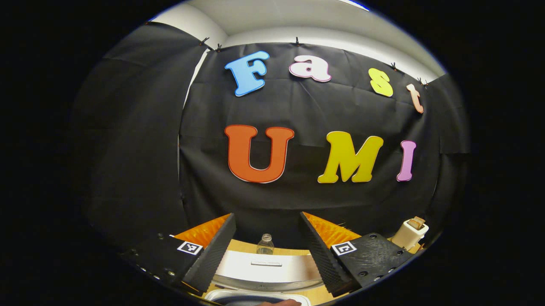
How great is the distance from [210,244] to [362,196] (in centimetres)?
76.5

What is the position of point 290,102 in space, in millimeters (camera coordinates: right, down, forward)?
(81, -264, 592)

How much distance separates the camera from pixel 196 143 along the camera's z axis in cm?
60.6

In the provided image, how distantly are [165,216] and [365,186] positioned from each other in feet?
3.50

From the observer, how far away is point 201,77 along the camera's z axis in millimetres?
602

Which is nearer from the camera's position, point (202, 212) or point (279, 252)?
point (279, 252)

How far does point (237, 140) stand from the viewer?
0.61 metres

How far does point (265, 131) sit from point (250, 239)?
2.098 feet

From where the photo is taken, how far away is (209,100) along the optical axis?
611mm

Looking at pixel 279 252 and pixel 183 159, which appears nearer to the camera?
pixel 279 252

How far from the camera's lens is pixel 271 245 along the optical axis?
359 millimetres

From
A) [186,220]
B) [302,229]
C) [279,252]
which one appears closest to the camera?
[302,229]

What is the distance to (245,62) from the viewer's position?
0.60 metres

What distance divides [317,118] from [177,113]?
687 mm

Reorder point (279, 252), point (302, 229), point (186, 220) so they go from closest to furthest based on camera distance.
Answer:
point (302, 229) → point (279, 252) → point (186, 220)

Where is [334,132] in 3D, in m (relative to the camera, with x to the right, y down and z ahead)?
(0.281, -0.110, 0.573)

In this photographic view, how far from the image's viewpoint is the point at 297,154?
59.6 cm

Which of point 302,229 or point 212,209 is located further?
point 212,209

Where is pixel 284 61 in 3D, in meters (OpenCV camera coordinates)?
(0.067, -0.566, 0.588)

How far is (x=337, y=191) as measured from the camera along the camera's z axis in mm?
599

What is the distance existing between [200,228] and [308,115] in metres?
0.61

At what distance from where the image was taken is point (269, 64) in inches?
23.43

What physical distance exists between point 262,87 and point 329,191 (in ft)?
2.19
